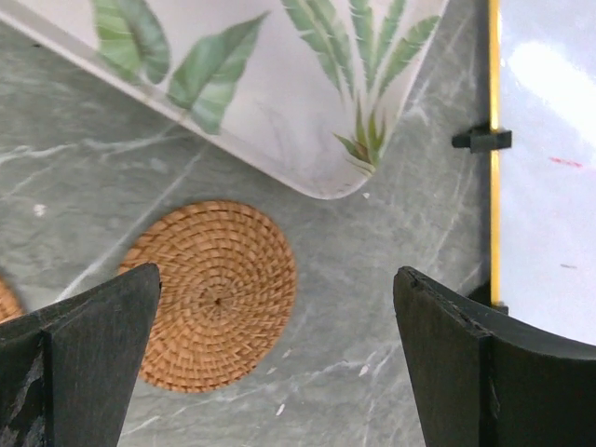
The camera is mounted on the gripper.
The point at (204, 256) vs the point at (523, 393), which is nearer the lens? Answer: point at (523, 393)
The point at (265, 98) vs the point at (354, 383), which is nearer the lens? Answer: point at (265, 98)
The point at (38, 301) vs the point at (366, 88), which is nearer the lens? Answer: point at (38, 301)
Depth of the point at (199, 303) from the viewer in centimetres? Leave out the unit. Answer: 21.3
